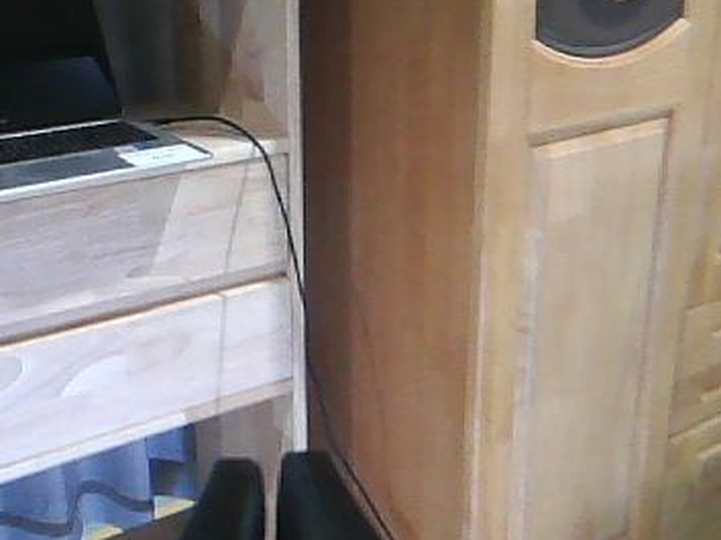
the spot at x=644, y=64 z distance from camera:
49.1 inches.
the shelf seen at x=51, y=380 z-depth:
41.7 inches.
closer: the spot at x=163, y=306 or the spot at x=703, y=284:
The spot at x=163, y=306.
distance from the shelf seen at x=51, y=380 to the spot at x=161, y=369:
5.2 inches.
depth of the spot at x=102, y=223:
41.4 inches.
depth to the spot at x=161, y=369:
44.9 inches.
